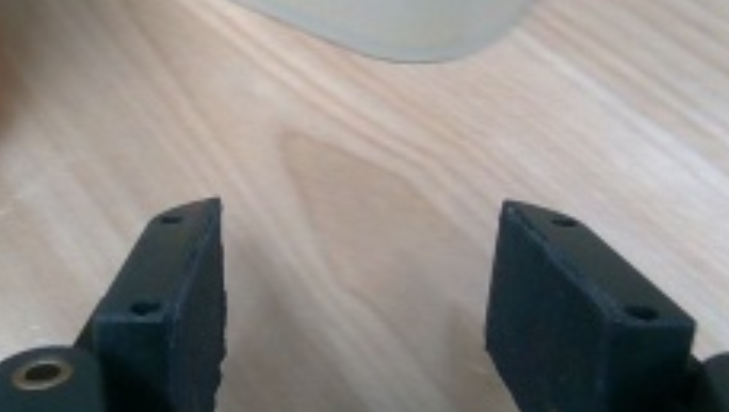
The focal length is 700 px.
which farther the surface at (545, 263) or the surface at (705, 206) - the surface at (705, 206)
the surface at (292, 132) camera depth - 136mm
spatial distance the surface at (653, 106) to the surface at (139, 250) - 106mm
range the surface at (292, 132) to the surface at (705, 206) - 76mm
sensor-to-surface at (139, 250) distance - 80mm
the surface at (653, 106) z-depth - 142mm
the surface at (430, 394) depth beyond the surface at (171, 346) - 44mm
